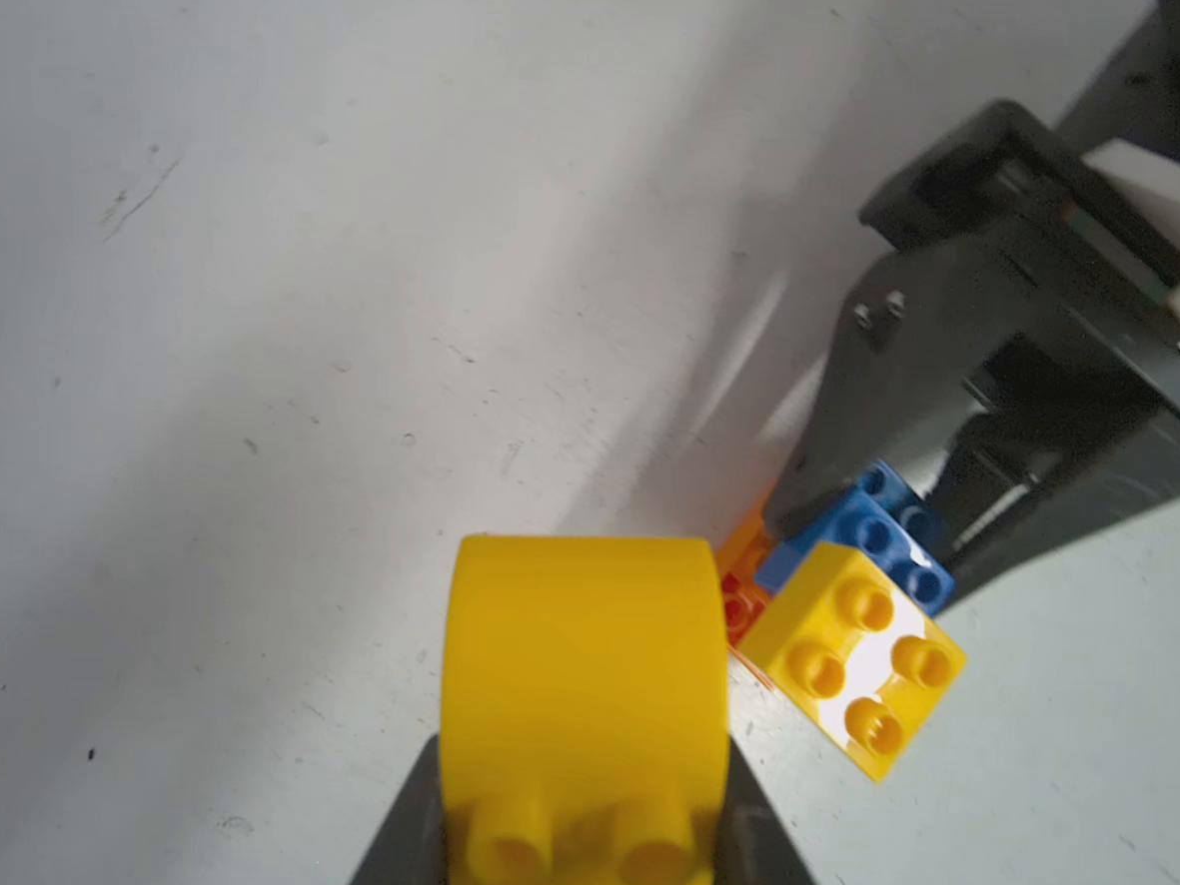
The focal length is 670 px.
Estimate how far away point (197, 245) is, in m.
0.207
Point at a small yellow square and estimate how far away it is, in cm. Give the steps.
Location: (849, 647)
Opposite edges: (803, 709), (910, 599)
Span in pixels = √((910 - 803)² + (709 - 599)²) = 153 px
Physical span ≈ 3.1 cm
Depth = focal length × physical span / span in pixels = 670 × 3.1 / 153 = 13.6 cm
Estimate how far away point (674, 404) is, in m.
0.214
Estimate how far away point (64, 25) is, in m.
0.212
